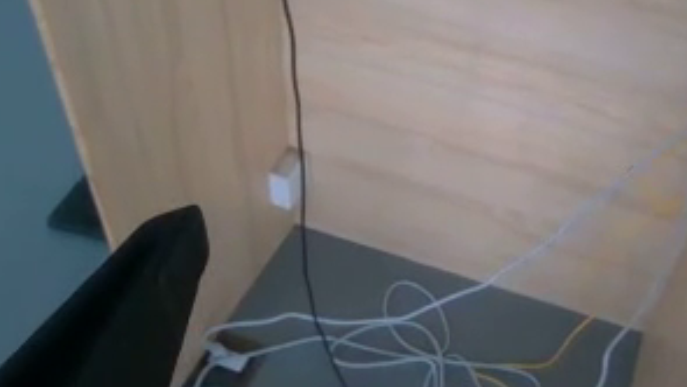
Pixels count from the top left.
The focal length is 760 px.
how far the spot at pixel (203,355) from the spot at pixel (5,294)
Use feet. Reply in plain English.

The estimated distance from the spot at pixel (5,294) to the spot at pixel (203,355) is 1.4 feet.

what is distance of the spot at pixel (313,192) to the camera
Use feet. Reply in plain English.

Seen from the camera, the spot at pixel (313,192) lies at a depth of 4.9 feet.

Estimate the distance between the camera and the spot at pixel (634,215). Use feet. Reply in plain English.

The distance from the camera to the spot at pixel (634,215) comes out to 4.0 feet.

Which would the camera see as farther away: the spot at pixel (208,45) or the spot at pixel (541,231)? Reply in plain English.

In this photo, of the spot at pixel (208,45) and the spot at pixel (541,231), the more distant one is the spot at pixel (541,231).

